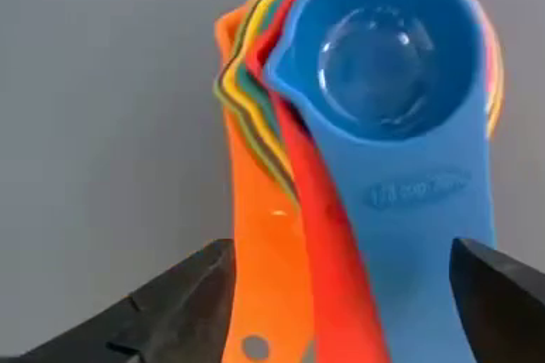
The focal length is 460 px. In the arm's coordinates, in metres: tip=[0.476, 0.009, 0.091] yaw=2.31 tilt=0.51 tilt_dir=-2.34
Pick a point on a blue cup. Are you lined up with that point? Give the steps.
Blue cup: at (387, 68)
Where the gripper would land: (355, 266)
Error right in the picture ≈ 0.009 m
Error up in the picture ≈ 0.054 m
Picture right, in the arm's axes = (cos(yaw), sin(yaw)) = (cos(2.31), sin(2.31)) = (-0.674, 0.739)
Picture up, in the arm's axes = (-sin(yaw), cos(yaw)) = (-0.739, -0.674)
Move = error right · picture right + error up · picture up = 0.009 · (-0.674, 0.739) + 0.054 · (-0.739, -0.674) = (-0.046, -0.030) m
Target = tip + move = (0.476, 0.009) + (-0.046, -0.030) = (0.430, -0.021) m
Length of the move = √((-0.046)² + (-0.030)²) = 0.055 m
Lined up (within 0.02 m)? 0.055 ≥ 0.02, so no
